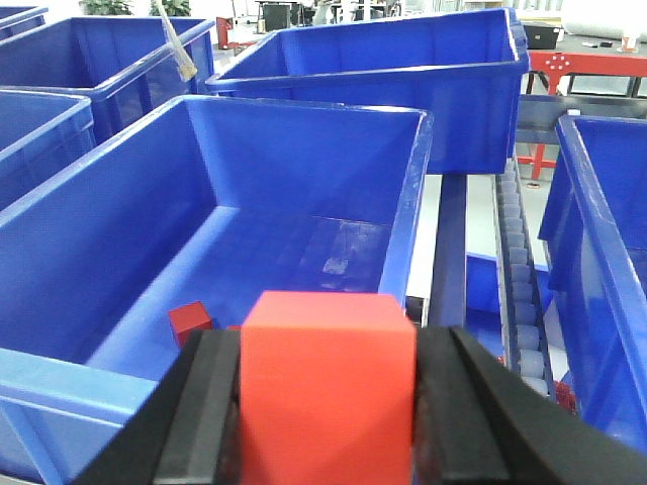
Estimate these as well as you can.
the spot at pixel (605, 325) ↔ the blue crate near (303, 202) distance: 42 centimeters.
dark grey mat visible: No.
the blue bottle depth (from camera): Blue bottle not visible.
the smaller-looking dark red cube distance from lens: 51 centimeters.
roller track (x, y): (527, 304)
